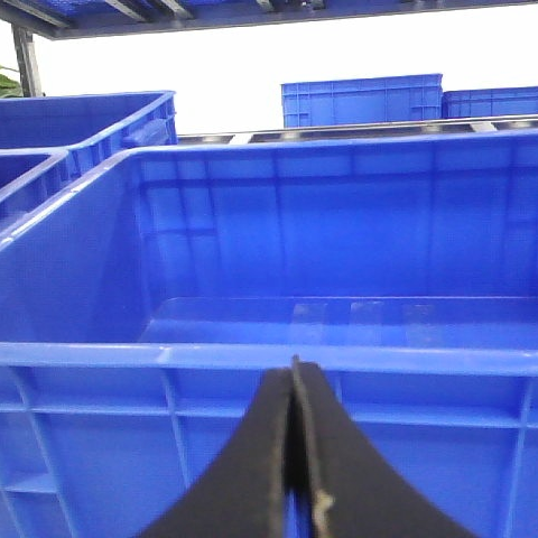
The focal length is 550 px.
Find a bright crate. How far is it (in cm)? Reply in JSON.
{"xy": [390, 98], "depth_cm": 147.6}
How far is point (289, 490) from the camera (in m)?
0.089
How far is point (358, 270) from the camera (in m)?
0.536
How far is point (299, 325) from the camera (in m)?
0.519
